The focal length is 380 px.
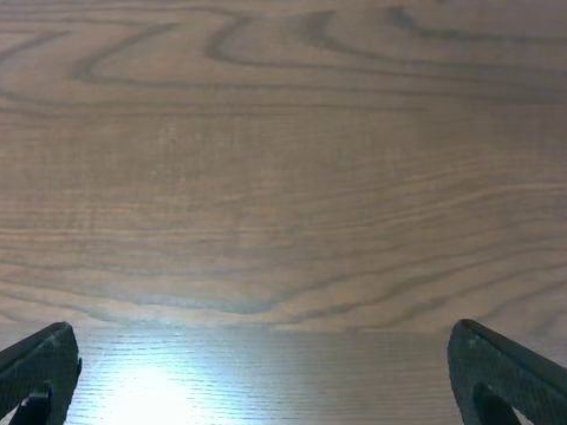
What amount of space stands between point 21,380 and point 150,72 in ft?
1.122

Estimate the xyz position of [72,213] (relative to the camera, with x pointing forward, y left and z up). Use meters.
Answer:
(0.352, 0.202, -0.001)

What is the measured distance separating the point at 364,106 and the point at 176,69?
7.05 inches

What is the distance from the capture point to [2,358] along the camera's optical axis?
69mm

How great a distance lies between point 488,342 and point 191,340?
296mm

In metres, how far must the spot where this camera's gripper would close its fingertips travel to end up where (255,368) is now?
0.259

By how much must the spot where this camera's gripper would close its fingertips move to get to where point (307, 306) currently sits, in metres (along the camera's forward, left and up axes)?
(0.240, -0.027, -0.047)

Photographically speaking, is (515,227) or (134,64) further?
(134,64)

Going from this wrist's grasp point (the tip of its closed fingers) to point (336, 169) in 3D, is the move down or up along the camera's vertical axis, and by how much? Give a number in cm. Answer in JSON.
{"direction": "up", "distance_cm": 7.3}

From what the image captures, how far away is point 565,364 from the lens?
12.68 inches

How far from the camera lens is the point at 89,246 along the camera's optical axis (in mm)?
349

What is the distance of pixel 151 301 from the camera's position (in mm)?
342

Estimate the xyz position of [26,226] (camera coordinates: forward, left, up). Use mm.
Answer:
(354, 249, -13)

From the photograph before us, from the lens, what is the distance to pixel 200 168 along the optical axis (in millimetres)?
349

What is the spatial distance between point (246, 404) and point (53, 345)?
0.934ft

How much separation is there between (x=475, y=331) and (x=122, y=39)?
0.393 metres

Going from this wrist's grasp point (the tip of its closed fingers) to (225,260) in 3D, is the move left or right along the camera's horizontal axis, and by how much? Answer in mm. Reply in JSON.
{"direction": "left", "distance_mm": 46}

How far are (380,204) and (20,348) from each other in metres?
0.301

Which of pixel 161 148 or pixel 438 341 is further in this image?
pixel 161 148

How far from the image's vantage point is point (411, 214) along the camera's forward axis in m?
0.337

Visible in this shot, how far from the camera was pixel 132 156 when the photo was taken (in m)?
0.353

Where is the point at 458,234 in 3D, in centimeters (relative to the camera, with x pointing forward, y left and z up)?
(33.3, -14.8, -1.8)

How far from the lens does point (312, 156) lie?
1.131 feet

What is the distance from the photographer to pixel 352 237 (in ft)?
1.107
